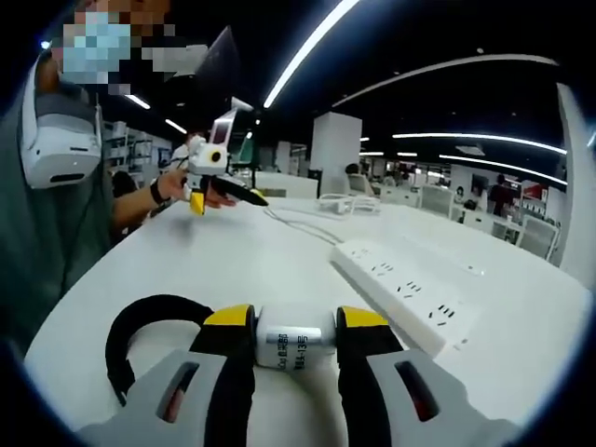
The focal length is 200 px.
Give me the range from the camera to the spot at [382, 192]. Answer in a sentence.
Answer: From the viewpoint of this photo, the spot at [382, 192] is 3038 mm away.
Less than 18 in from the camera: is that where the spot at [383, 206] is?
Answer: No.
